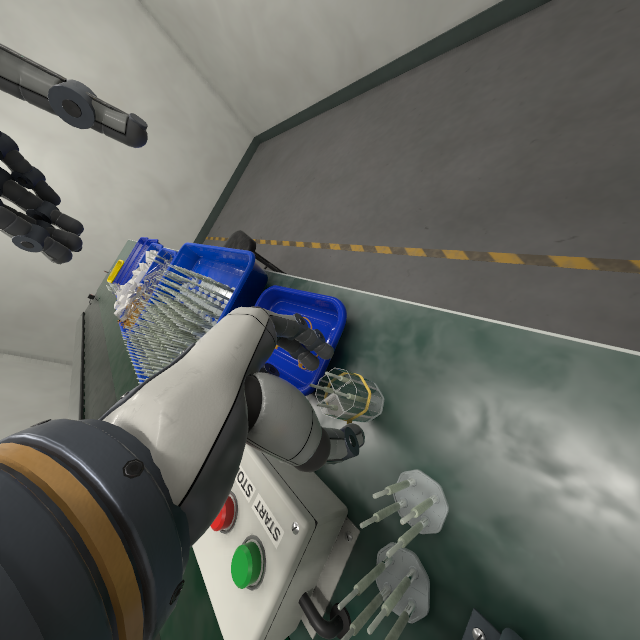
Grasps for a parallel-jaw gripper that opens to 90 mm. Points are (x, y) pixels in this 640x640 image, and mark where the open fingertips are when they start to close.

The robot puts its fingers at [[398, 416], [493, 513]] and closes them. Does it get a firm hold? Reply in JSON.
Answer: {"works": false, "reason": "misses"}

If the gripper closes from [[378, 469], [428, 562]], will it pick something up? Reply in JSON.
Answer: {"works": true}

